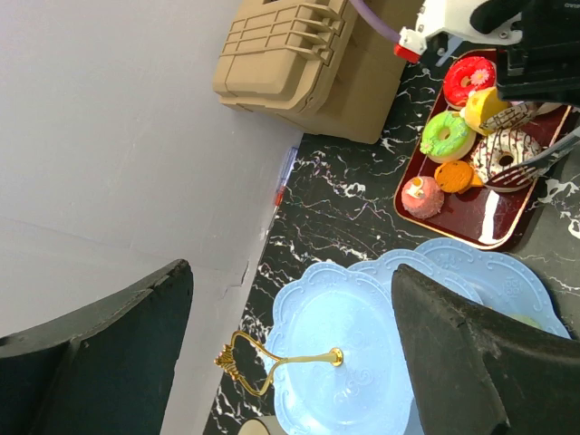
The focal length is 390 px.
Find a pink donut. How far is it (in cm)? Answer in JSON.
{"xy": [422, 197], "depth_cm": 50.0}
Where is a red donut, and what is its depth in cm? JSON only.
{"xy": [470, 77], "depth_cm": 48.6}
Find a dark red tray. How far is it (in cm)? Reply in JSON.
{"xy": [480, 213], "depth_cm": 46.9}
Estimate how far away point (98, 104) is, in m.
0.59
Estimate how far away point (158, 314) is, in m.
0.11
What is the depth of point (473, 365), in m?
0.08
